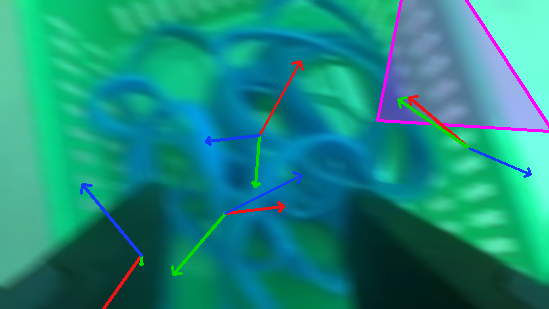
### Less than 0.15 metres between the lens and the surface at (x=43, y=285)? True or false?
true

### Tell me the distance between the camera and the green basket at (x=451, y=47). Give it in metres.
0.154

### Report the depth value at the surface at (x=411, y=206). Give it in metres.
0.199

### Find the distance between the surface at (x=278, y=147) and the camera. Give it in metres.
0.171

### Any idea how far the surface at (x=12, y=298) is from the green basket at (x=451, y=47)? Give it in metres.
0.124

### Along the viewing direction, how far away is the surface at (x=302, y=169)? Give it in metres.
0.181

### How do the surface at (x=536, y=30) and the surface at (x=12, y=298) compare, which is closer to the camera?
surface at (x=12, y=298)

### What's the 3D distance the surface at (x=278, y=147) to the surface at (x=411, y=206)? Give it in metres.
0.054

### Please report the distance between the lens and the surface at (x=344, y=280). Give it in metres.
0.187

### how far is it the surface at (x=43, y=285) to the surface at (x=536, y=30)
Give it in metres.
0.193

